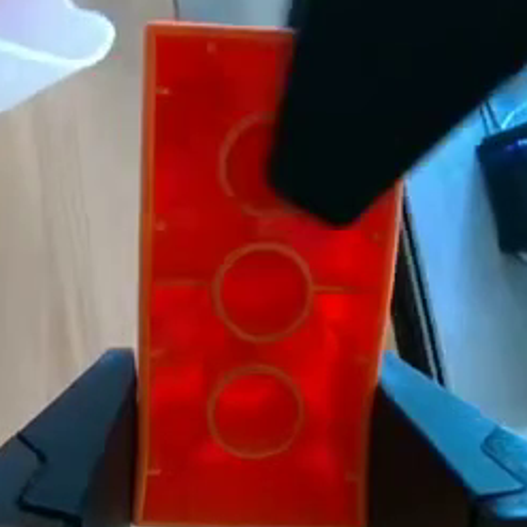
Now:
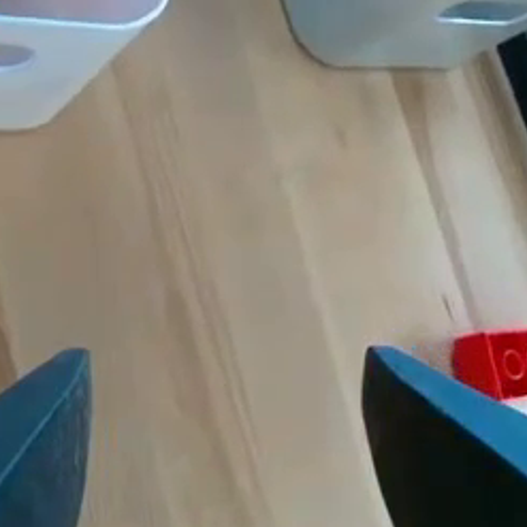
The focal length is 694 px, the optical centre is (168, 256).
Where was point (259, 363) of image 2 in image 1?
hidden
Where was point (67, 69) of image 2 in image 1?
[1, 89]
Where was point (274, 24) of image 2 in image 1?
hidden
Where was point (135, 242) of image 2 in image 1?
[29, 260]
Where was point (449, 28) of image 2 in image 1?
hidden
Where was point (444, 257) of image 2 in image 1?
hidden
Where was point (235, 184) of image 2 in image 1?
[126, 221]
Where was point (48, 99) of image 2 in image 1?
out of view
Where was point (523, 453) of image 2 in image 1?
on the gripper
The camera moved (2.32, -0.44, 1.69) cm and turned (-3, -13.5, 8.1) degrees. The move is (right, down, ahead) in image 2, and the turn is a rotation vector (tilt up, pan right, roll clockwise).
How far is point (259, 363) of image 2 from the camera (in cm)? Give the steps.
In image 1: hidden, so can't triangulate
Depth ≈ 27.6 cm
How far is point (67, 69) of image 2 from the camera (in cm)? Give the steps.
In image 1: (1, 89)
Lens distortion: small
With the camera's turn undone = (1, 89) rotated by (3, 13.5, -8.1) degrees = (142, 69)
Parallax in x = 142 - 67 = 75 px
Pixels from centre = 142 - 168 = -26 px
Depth = (focal length · move right - pixels from centre · move ahead) / parallax = (694 · 2.32 - (-26) · 1.69) / 75 = (1610.08 - (-43.94)) / 75 = 1654.02 / 75 = 22.1 cm
